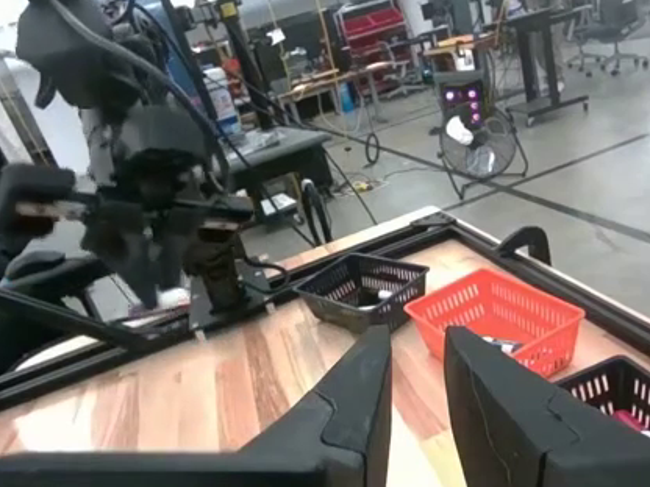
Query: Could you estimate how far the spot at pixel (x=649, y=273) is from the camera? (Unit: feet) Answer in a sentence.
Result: Relative to the camera, the spot at pixel (x=649, y=273) sits at a depth of 6.6 ft.
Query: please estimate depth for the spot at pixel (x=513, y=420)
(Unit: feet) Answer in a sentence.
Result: Judging by eye, the spot at pixel (x=513, y=420) is 0.2 ft from the camera.
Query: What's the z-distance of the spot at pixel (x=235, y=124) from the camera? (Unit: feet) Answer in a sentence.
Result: The spot at pixel (x=235, y=124) appears at a camera distance of 5.2 ft.
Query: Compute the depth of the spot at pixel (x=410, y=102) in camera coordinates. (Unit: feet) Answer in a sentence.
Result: From where the picture was taken, the spot at pixel (x=410, y=102) is about 17.9 ft away.
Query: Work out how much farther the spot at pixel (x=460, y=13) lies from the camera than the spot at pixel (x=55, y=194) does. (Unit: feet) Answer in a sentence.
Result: The spot at pixel (x=460, y=13) is more remote from the camera than the spot at pixel (x=55, y=194) by 13.7 ft.
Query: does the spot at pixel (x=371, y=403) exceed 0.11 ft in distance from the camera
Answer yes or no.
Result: Yes
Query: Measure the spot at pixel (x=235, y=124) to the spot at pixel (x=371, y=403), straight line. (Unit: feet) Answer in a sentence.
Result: The spot at pixel (x=235, y=124) and the spot at pixel (x=371, y=403) sit about 5.2 ft from each other.
